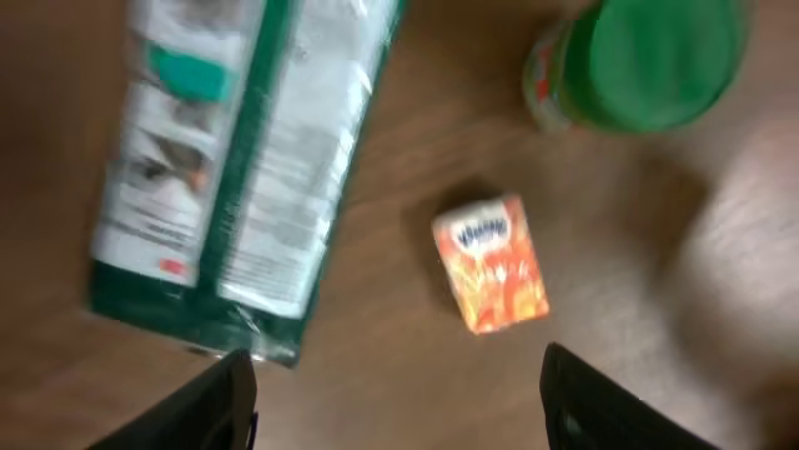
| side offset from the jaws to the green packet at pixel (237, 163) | left: 3.7 inches |
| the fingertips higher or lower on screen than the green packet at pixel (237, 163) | lower |
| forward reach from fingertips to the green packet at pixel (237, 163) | 6.2 inches |
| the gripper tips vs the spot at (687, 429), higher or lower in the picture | higher |
